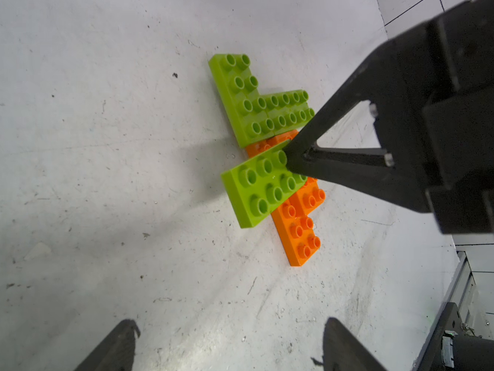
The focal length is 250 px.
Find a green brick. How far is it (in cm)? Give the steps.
Location: (260, 184)
Edges: (252, 158), (277, 207)
Apparent size = √((277 - 252)² + (207 - 158)²) = 55 px
Actual size ≈ 2.9 cm
Distance from the camera = focal length × actual size / apparent size = 250 × 2.9 / 55 = 13.2 cm
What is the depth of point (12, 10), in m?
0.119
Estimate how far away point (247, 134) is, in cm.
17.5
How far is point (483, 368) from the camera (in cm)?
29.9
